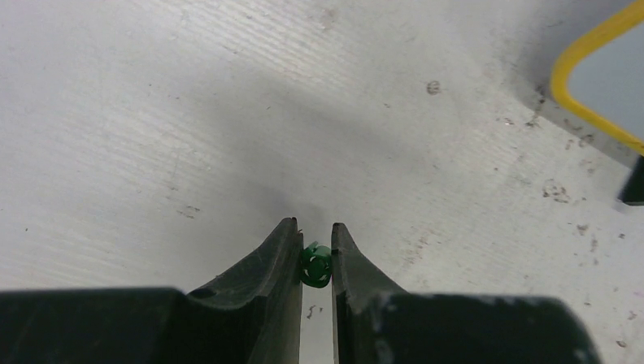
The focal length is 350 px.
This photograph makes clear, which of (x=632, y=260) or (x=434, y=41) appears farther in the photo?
(x=632, y=260)

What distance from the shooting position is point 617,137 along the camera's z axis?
170 mm

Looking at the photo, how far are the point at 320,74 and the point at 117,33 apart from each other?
81 mm

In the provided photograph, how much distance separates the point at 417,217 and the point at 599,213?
120 millimetres

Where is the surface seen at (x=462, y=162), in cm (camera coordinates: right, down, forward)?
(7.2, -1.0, 18.0)

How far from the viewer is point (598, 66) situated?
0.139 metres

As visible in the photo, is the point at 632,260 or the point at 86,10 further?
the point at 632,260

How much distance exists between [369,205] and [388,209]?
0.011m

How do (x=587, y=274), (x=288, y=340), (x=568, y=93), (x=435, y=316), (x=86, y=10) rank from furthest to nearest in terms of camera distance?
(x=587, y=274) → (x=568, y=93) → (x=86, y=10) → (x=288, y=340) → (x=435, y=316)

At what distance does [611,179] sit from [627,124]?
0.055 meters

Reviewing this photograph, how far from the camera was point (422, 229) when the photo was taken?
187 mm

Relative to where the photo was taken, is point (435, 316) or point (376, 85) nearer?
point (435, 316)

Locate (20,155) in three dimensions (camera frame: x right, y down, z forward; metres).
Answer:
(-0.121, -0.011, 0.142)

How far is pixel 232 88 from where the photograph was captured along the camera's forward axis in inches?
5.89

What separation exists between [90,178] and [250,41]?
8.9cm

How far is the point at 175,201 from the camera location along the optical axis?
15.9 centimetres

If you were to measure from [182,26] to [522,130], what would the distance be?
0.554ft

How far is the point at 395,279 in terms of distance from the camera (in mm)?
193

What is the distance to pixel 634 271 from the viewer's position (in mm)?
228

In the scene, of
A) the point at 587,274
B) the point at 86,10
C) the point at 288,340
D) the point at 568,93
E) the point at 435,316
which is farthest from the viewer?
the point at 587,274

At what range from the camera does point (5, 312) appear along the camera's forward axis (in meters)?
0.033

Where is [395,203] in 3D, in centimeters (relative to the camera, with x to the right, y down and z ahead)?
(3.8, 1.1, 17.9)

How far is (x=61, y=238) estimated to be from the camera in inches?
6.06
